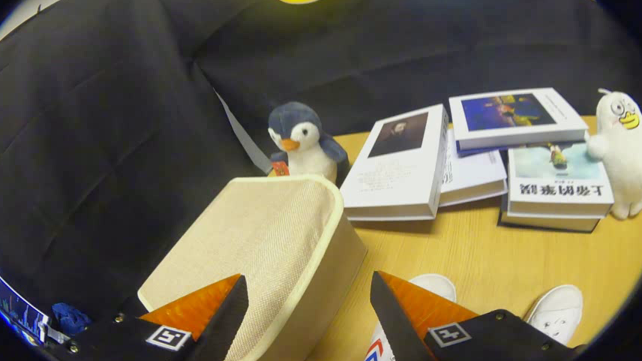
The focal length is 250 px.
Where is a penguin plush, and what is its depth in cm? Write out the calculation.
Pixel: (311, 153)
Opposite edges: (269, 131), (345, 151)
Apparent span = sqrt((345 - 269)**2 + (151 - 131)**2) = 79 px
Real span ~ 14.7 cm
Depth = focal length * real span / apparent span = 250 * 14.7 / 79 = 46.5 cm
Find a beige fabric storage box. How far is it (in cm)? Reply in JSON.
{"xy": [271, 233], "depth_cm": 24.9}
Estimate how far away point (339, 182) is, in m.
0.529
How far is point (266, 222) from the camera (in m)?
0.266
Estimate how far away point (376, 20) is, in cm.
44.3
